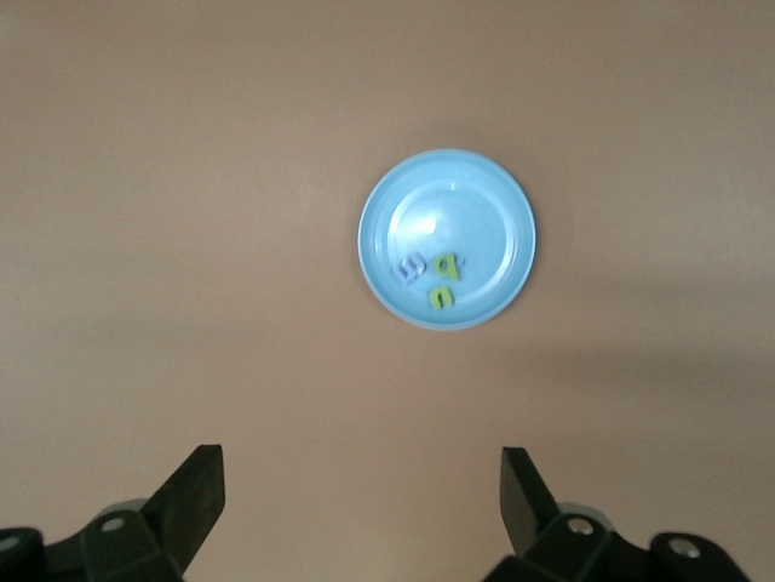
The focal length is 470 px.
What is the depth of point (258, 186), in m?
0.588
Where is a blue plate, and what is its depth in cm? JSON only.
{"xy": [448, 224], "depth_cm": 54.5}
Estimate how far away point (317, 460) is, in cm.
61.8
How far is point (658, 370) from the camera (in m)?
0.527
